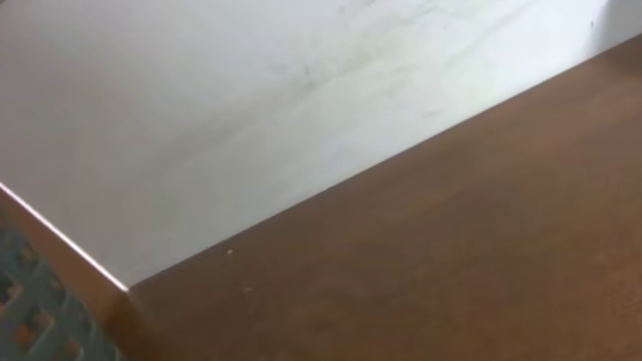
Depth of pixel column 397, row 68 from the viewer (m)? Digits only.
0.585
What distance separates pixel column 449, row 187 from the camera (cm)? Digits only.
49.6
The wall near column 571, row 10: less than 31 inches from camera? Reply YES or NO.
YES
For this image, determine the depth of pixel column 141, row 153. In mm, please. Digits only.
683
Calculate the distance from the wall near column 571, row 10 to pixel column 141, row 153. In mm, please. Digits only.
525
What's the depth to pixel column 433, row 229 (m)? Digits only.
0.451
